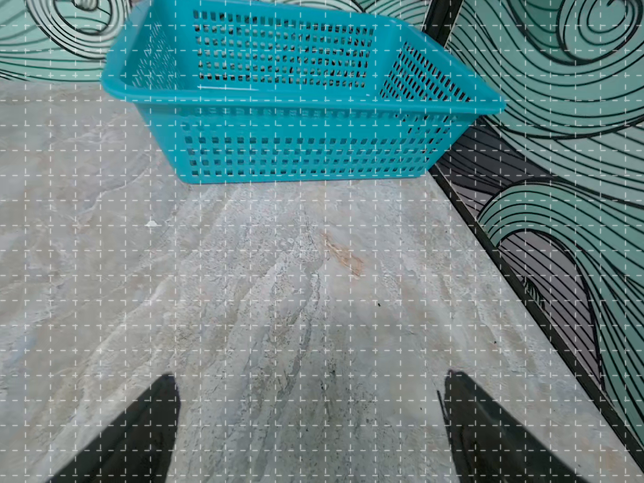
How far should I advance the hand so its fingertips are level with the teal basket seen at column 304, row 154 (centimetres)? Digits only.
23.0
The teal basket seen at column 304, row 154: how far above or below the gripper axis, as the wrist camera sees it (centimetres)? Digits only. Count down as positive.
-0.3
